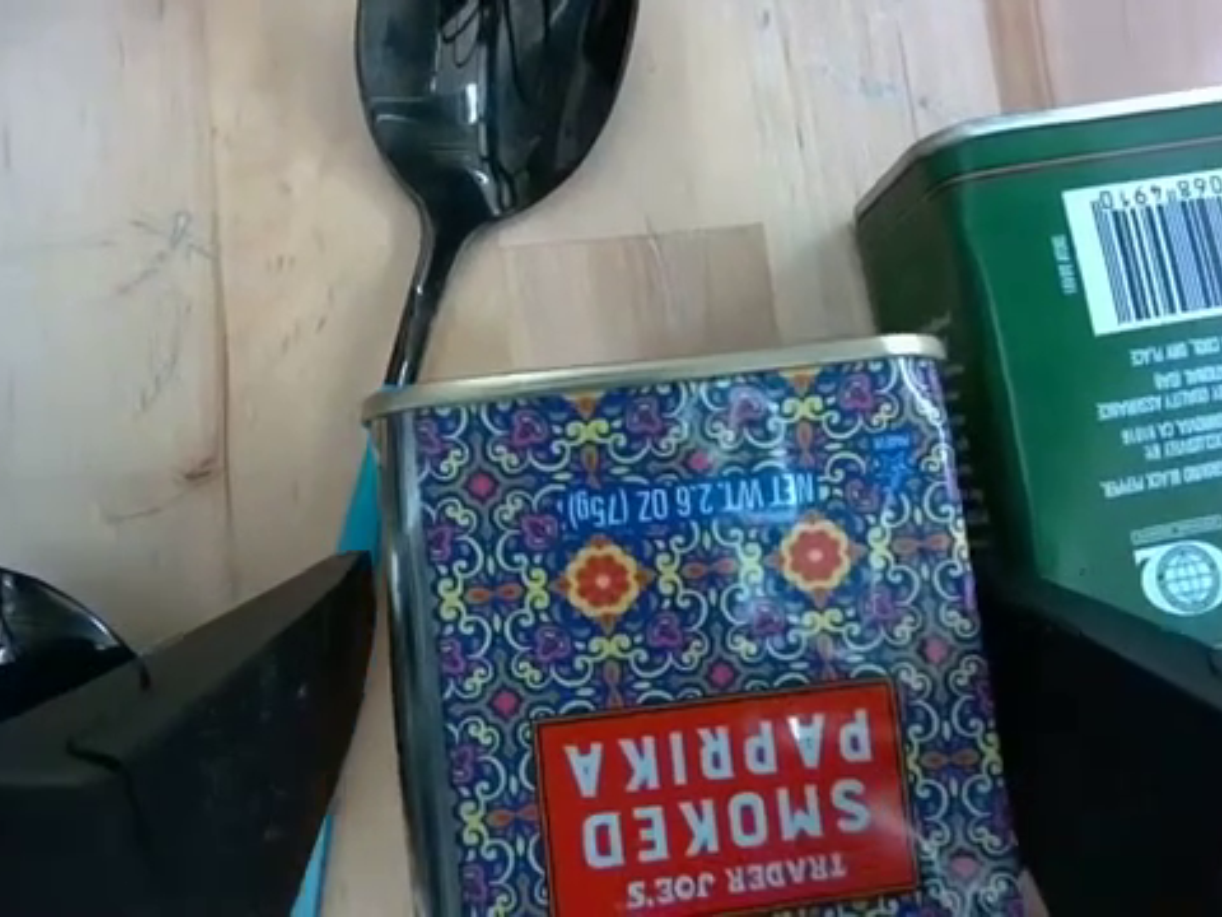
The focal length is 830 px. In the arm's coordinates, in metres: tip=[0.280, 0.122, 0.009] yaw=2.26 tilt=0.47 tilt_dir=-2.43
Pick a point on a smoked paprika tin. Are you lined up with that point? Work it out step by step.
Smoked paprika tin: pixel (724, 640)
Going straight down, the gripper lands at: (667, 602)
Offset right in the picture ≈ 0.004 m
Offset up in the picture ≈ -0.002 m
Picture right, in the arm's axes = (cos(yaw), sin(yaw)) = (cos(2.26), sin(2.26)) = (-0.636, 0.772)
Picture up, in the arm's axes = (-sin(yaw), cos(yaw)) = (-0.772, -0.636)
Move = offset right × picture right + offset up × picture up = 0.004 × (-0.636, 0.772) + (-0.002) × (-0.772, -0.636) = (-0.001, 0.004) m
New position = tip + move = (0.280, 0.122) + (-0.001, 0.004) = (0.279, 0.126) m
Distance to move = √((-0.001)² + 0.004²) = 0.004 m
Lined up (within 0.02 m)? 0.004 < 0.02, so yes
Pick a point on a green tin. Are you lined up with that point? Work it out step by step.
Green tin: pixel (1126, 334)
Going straight down, the gripper lands at: (667, 602)
Offset right in the picture ≈ 0.052 m
Offset up in the picture ≈ 0.031 m
Picture right, in the arm's axes = (cos(yaw), sin(yaw)) = (cos(2.26), sin(2.26)) = (-0.636, 0.772)
Picture up, in the arm's axes = (-sin(yaw), cos(yaw)) = (-0.772, -0.636)
Move = offset right × picture right + offset up × picture up = 0.052 × (-0.636, 0.772) + 0.031 × (-0.772, -0.636) = (-0.057, 0.020) m
New position = tip + move = (0.280, 0.122) + (-0.057, 0.020) = (0.223, 0.142) m
Distance to move = √((-0.057)² + 0.020²) = 0.060 m
Lined up (within 0.02 m)? 0.060 ≥ 0.02, so no
